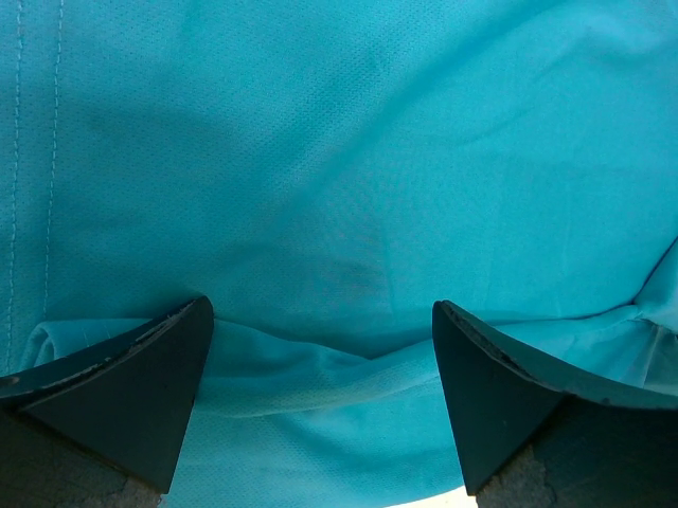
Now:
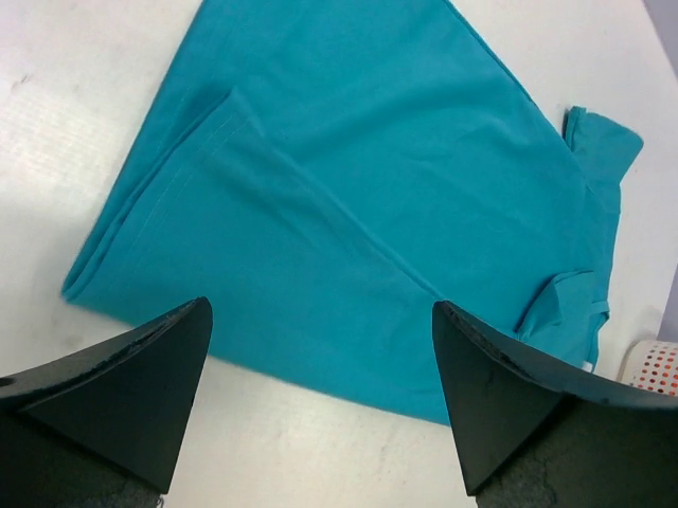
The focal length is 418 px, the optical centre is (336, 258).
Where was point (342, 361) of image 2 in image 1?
out of view
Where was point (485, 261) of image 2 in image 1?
hidden
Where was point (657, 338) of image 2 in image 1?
out of view
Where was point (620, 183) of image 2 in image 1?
out of view
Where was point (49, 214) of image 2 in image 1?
out of view
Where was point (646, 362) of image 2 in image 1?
out of view
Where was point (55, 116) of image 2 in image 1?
out of view
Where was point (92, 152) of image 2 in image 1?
out of view
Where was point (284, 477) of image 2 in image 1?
out of view
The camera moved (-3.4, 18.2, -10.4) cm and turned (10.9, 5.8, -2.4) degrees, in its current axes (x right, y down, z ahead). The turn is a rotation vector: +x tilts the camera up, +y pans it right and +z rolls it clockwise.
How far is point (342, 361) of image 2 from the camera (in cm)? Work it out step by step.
Same point in image 1: out of view, so can't triangulate
Depth by eye ≈ 30.1 cm
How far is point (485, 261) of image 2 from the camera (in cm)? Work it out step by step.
Same point in image 1: hidden, so can't triangulate
Depth by eye ≈ 38.4 cm
